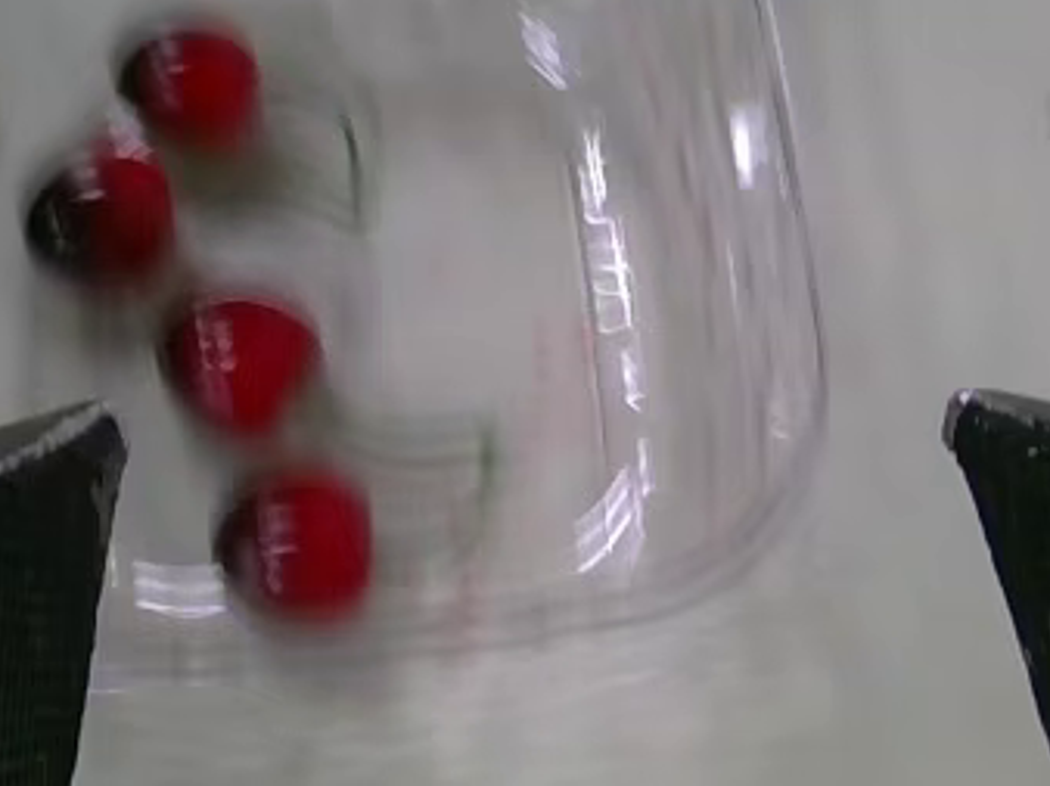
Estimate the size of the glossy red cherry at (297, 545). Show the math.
True size ~ 2.9 cm
Opposite edges: (215, 545), (371, 545)
Apparent size = 371 - 215 = 156 px
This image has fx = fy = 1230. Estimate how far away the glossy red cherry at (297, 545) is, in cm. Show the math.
Distance from the camera = focal length * true size / apparent size = 1230 * 2.9 / 156 = 22.9 cm
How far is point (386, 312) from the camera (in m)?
0.259
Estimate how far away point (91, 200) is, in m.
0.238
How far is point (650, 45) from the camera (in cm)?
28.1
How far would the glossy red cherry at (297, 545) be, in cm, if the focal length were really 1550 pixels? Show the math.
Distance from the camera = focal length * true size / apparent size = 1550 * 2.9 / 156 = 28.8 cm
